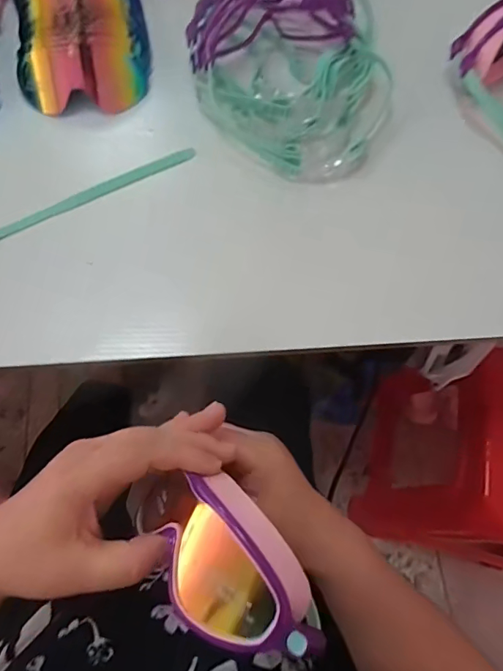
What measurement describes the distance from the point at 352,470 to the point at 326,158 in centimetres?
79.4

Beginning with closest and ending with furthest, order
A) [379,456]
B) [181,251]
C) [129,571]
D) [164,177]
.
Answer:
[129,571]
[164,177]
[181,251]
[379,456]

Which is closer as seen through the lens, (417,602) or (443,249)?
(417,602)

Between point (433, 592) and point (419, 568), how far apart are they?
55 mm

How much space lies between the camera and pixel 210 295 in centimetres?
104.4

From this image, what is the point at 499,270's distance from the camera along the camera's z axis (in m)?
0.892

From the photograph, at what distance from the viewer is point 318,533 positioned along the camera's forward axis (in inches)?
12.96

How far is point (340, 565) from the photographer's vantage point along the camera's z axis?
32.3 cm

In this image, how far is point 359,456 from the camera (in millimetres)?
1053

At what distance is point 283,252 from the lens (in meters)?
0.982

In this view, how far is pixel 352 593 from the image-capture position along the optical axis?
0.317 m

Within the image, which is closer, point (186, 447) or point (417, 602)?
point (186, 447)

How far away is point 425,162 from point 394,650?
82.4 cm

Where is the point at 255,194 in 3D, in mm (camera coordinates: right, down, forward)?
(8, -298, 940)

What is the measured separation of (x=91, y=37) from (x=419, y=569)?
116.4 centimetres

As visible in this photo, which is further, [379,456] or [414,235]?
[379,456]

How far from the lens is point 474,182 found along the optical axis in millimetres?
857

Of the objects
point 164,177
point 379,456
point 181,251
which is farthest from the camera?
point 379,456

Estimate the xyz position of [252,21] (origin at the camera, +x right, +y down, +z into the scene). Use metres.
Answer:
(0.000, -0.336, 0.472)

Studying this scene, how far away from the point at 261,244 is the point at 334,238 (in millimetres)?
154

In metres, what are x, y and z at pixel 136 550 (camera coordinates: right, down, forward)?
(-0.063, 0.116, 0.245)

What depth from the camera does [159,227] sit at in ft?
2.974

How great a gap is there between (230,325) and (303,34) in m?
0.649
